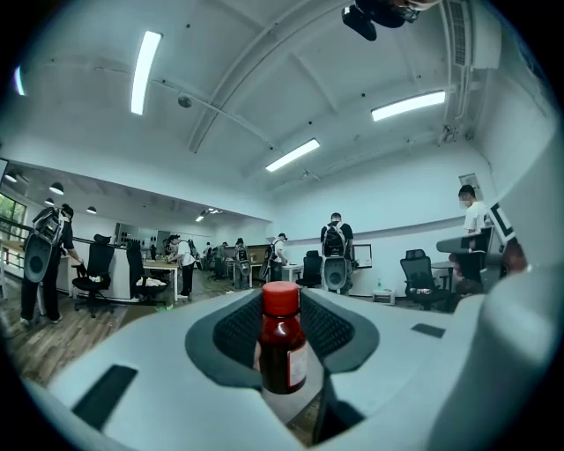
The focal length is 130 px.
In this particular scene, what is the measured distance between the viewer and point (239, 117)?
2.03 meters

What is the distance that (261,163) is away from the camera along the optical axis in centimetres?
329.2

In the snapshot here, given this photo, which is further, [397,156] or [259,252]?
[259,252]

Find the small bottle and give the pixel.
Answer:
[282, 345]

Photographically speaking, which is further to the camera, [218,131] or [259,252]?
[259,252]

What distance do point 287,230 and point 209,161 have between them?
9.504 feet

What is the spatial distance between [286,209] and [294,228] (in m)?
0.71

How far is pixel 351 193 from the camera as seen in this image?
9.539 feet

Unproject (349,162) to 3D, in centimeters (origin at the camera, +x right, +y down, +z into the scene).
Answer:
(161.7, -146.6, 277.4)

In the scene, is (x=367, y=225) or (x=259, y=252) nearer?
(x=367, y=225)

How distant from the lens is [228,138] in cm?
251.7

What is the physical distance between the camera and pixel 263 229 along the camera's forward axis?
190.73 inches

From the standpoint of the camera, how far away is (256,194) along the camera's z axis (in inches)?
156.04

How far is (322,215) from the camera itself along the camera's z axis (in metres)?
3.34

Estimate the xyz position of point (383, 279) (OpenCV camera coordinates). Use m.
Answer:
(2.137, 1.153, 2.242)

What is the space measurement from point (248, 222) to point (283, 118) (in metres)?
4.26

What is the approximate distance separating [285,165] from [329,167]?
43.18 inches

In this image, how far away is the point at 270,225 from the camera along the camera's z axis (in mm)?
4412
